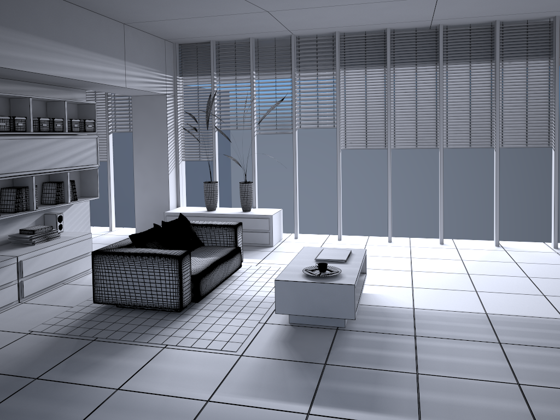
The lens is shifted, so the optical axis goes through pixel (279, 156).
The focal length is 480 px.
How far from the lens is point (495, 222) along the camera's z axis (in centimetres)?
659

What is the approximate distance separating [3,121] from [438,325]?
4.47 meters

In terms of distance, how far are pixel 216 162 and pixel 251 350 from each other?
14.2ft

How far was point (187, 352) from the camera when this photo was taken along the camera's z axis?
3.50m

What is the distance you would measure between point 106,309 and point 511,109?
5.58 m

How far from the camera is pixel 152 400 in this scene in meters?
2.87

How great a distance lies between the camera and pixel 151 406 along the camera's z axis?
110 inches

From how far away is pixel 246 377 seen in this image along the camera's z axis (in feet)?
10.2

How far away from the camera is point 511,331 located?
3.77 meters

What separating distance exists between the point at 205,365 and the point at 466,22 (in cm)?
553

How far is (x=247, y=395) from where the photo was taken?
9.55 ft

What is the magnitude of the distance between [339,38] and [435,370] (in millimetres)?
4969

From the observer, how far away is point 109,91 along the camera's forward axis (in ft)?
22.0

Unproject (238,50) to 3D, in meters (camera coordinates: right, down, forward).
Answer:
(-0.64, -1.65, 7.52)

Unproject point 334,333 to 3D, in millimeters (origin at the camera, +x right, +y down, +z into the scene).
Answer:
(427, 1393, 3784)

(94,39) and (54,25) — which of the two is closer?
(54,25)

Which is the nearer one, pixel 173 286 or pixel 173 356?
pixel 173 356

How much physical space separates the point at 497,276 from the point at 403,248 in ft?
4.91

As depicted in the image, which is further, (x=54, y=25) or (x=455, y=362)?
(x=54, y=25)

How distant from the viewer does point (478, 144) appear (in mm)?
6688

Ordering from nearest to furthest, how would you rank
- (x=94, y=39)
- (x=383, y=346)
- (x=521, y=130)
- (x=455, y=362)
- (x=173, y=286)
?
(x=455, y=362) → (x=383, y=346) → (x=173, y=286) → (x=94, y=39) → (x=521, y=130)

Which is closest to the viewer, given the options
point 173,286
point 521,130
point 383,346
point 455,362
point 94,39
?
point 455,362

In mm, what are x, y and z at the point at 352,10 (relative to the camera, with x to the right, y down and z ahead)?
(872, -1761, 5801)
